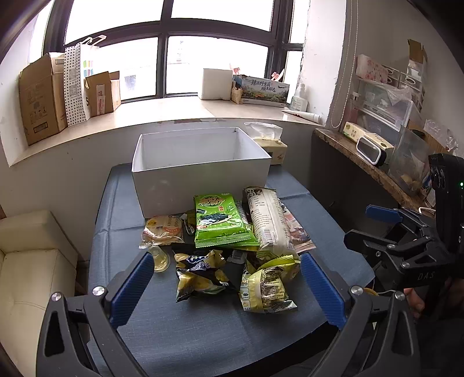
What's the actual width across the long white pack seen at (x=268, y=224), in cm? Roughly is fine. Best guess: 6 centimeters.
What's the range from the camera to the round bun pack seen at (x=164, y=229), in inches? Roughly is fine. 12 inches, roughly.
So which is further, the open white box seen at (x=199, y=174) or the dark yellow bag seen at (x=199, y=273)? The farther one is the open white box.
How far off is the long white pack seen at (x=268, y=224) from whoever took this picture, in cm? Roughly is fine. Its depth is about 29 centimeters.
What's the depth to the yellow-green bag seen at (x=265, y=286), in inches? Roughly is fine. Estimated at 9 inches.
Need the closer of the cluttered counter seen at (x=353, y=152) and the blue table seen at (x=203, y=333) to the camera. The blue table sits closer.
